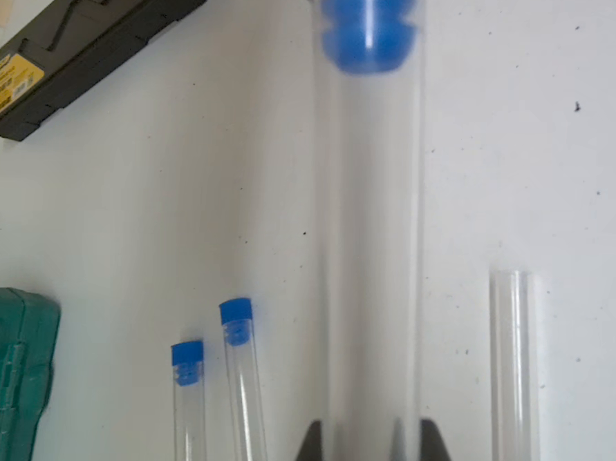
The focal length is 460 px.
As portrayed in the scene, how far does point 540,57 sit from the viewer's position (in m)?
0.190

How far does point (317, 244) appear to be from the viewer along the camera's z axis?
0.244 m

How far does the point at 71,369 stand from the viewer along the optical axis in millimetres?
342

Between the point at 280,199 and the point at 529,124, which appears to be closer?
the point at 529,124

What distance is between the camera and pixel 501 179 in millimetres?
192

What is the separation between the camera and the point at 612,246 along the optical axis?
0.536ft

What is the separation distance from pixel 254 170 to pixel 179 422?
136 mm

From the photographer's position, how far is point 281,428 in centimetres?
23.8

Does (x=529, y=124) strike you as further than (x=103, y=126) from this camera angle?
No

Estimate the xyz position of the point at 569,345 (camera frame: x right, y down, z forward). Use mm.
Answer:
(99, 41, 168)

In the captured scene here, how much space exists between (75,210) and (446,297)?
301mm

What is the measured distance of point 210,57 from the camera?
12.78 inches

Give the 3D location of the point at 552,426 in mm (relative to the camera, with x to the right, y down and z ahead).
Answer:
(91, 68, 168)

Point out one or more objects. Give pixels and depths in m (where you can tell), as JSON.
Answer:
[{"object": "empty tube", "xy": [514, 399], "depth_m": 0.177}, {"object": "clear test tube", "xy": [369, 235]}]

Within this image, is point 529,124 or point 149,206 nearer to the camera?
point 529,124

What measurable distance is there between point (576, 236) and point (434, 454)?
13.5 centimetres

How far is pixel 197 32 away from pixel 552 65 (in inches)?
9.82

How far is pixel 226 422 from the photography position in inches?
10.17
